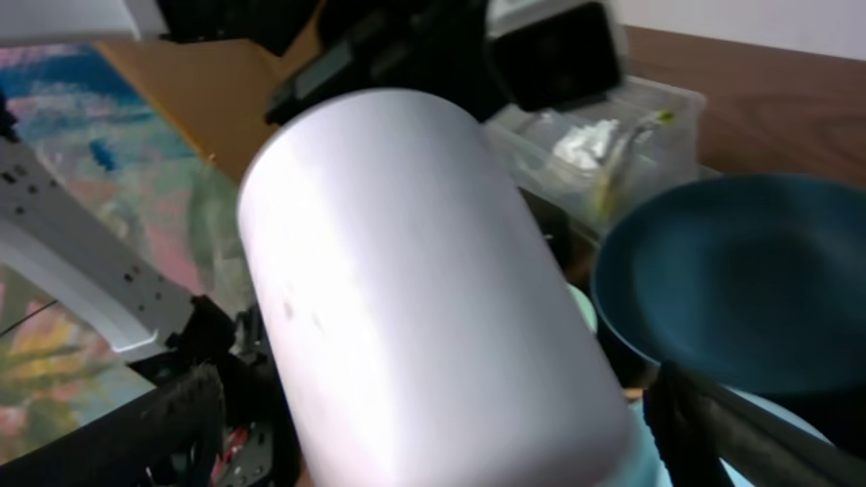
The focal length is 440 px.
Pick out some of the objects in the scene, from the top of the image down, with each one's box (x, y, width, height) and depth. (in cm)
- colorful painted canvas: [0, 45, 253, 418]; 101.1 cm
- clear plastic container: [487, 77, 218, 164]; 58.5 cm
- dark blue plate: [593, 175, 273, 219]; 34.2 cm

